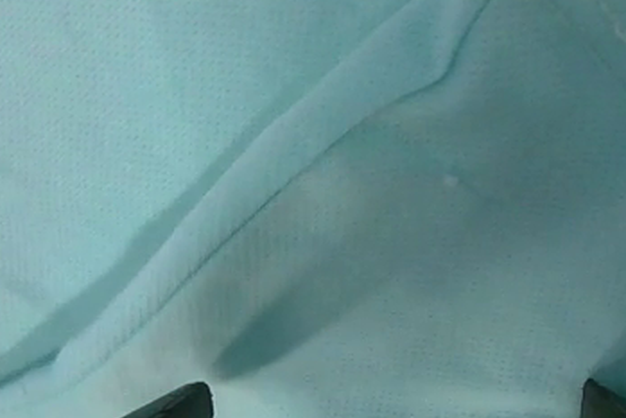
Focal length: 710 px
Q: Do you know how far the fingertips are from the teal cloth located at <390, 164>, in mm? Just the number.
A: 49
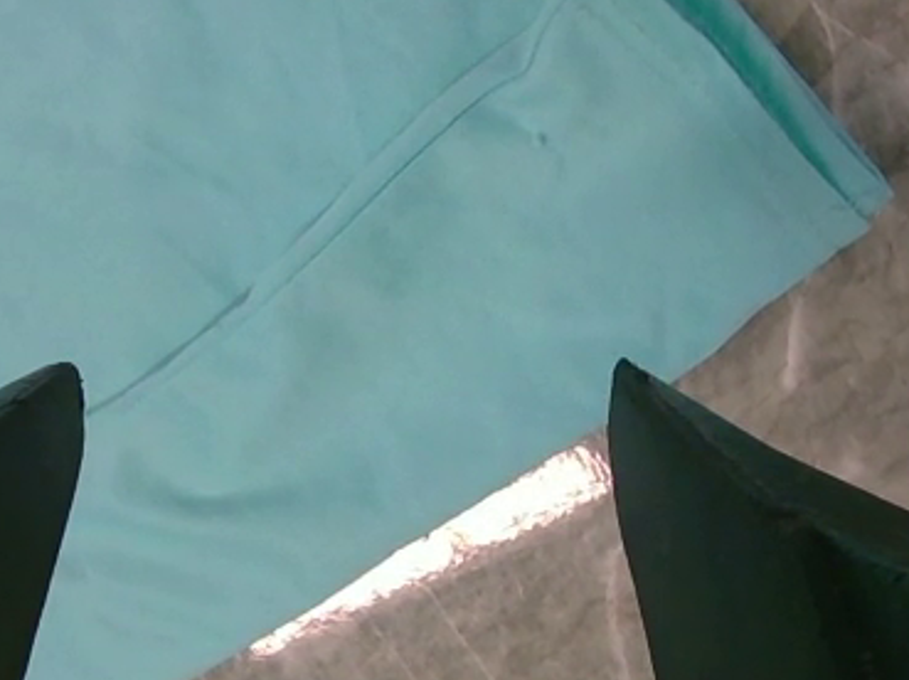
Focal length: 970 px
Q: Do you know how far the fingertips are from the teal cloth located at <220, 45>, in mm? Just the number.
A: 167
